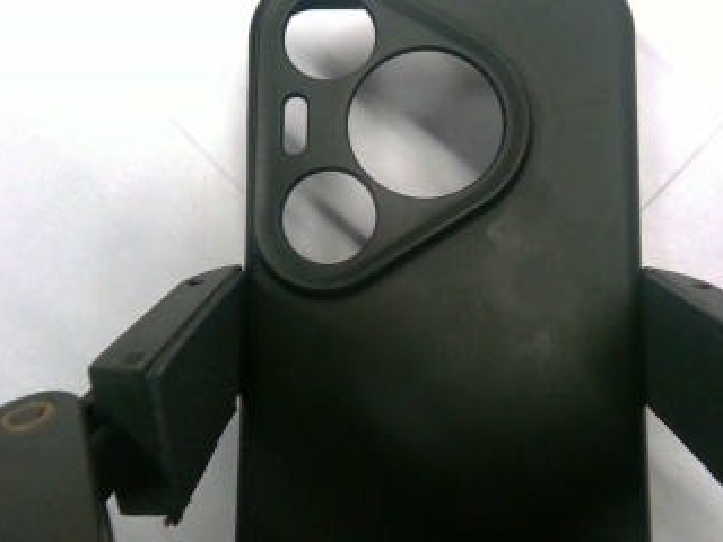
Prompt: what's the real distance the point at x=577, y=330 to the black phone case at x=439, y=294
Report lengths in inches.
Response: approx. 0.9 in

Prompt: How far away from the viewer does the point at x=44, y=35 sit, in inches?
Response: approx. 5.3 in

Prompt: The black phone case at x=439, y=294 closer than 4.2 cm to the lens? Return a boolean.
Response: false

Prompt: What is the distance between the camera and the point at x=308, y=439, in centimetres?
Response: approx. 8.5 cm

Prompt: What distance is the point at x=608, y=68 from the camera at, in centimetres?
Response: approx. 8.3 cm

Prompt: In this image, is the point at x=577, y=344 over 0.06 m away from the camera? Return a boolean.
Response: true

